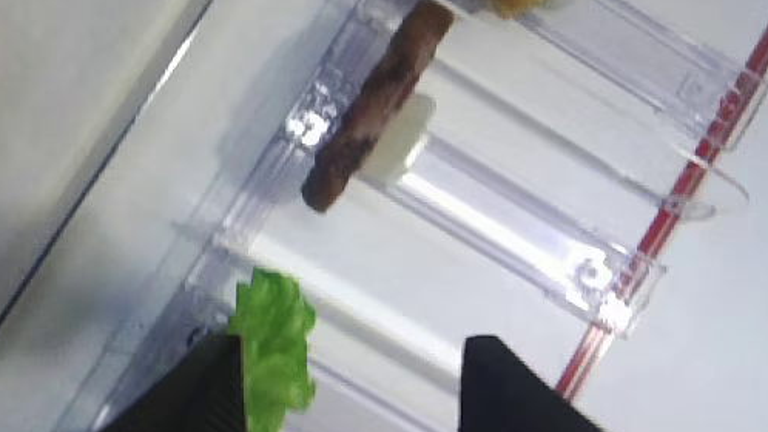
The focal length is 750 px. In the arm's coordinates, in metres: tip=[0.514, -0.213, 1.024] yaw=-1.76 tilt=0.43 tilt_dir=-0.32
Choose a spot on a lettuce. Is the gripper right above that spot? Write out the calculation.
Lettuce: pixel (272, 320)
Spot straight below the gripper: (324, 299)
Gap right in the image ≈ -0.020 m
Gap up in the image ≈ -0.003 m
Image right, in the arm's axes = (cos(yaw), sin(yaw)) = (cos(-1.76), sin(-1.76)) = (-0.188, -0.982)
Image up, in the arm's axes = (-sin(yaw), cos(yaw)) = (0.982, -0.188)
Move = gap right × image right + gap up × image up = -0.020 × (-0.188, -0.982) + (-0.003) × (0.982, -0.188) = (0.001, 0.020) m
New position = tip + move = (0.514, -0.213) + (0.001, 0.020) = (0.515, -0.193) m
Length of the move = √(0.001² + 0.020²) = 0.02002 m
Lined up (within 0.02 m)? 0.02002 ≥ 0.02, so no
